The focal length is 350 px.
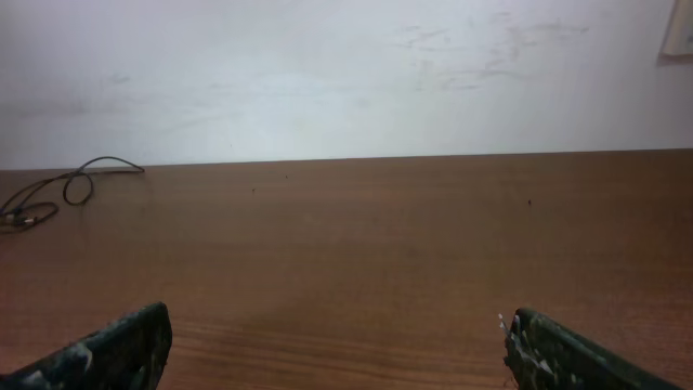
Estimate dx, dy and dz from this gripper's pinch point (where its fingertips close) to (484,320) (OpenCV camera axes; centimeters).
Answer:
(12.0, 7.2, 20.2)

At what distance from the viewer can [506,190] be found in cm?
48.1

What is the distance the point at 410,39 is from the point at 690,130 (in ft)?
1.47

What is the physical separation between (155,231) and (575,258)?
1.688 ft

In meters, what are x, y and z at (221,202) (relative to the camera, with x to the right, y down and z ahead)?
(-0.188, 0.012, 0.543)

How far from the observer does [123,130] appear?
0.71 meters

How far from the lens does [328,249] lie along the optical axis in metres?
0.41

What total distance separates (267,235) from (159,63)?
1.344 ft

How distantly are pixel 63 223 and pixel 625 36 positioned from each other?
34.42 inches

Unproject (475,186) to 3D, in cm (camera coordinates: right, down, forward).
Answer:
(18.7, -1.0, 49.6)

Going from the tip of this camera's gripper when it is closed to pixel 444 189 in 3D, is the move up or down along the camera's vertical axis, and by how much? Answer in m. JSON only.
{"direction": "up", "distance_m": 0.042}

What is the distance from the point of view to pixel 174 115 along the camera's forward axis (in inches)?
26.38

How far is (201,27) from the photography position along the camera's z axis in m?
0.58

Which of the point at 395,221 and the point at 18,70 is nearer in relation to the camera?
the point at 395,221

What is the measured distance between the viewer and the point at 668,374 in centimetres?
24.1

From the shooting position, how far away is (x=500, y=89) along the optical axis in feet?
1.80

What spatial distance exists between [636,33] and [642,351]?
44.8cm

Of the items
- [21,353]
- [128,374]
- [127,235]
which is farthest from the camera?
[127,235]

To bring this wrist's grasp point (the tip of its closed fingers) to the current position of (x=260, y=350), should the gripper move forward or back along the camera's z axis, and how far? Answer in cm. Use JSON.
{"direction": "forward", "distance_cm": 20.1}

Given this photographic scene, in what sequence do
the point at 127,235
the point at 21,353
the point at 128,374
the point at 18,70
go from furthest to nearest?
the point at 18,70 → the point at 127,235 → the point at 21,353 → the point at 128,374

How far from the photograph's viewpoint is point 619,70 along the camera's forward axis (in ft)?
1.67

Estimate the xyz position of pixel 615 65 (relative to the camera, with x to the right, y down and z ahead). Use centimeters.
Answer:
(39.6, -18.7, 50.7)

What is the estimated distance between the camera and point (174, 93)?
2.122 ft

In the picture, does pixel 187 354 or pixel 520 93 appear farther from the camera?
pixel 520 93

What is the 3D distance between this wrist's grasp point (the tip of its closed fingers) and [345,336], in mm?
221

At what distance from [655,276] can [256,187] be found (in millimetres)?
504
